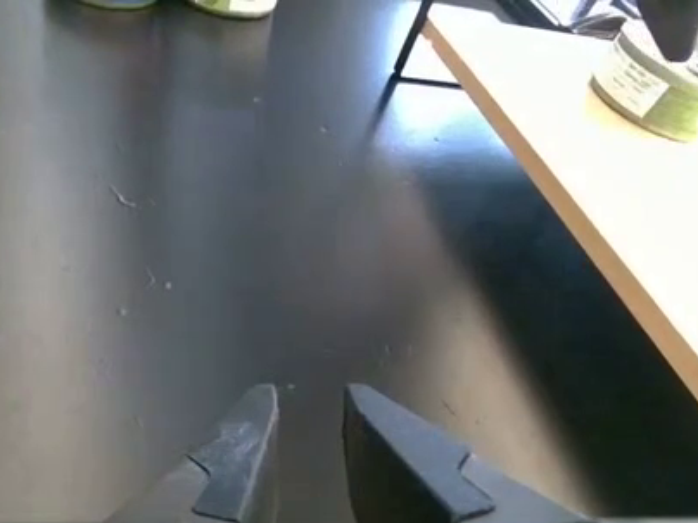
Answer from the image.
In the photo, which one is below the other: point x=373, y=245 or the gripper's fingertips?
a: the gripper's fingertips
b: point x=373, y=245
a
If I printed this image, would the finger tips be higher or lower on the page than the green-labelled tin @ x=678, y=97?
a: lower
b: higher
a
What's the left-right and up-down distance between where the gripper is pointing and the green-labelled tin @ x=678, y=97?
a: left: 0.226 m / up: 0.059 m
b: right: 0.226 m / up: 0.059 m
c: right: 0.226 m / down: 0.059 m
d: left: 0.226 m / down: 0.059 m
b
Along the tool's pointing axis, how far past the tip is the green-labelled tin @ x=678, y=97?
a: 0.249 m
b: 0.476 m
a
